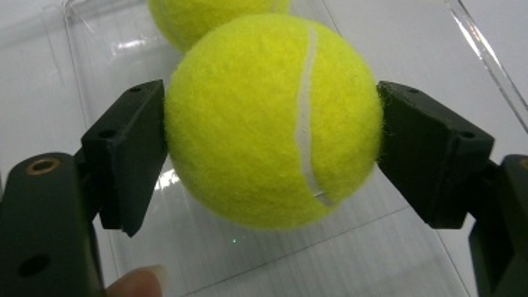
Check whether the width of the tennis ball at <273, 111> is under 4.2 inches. yep
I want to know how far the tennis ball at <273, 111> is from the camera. 3.3 inches
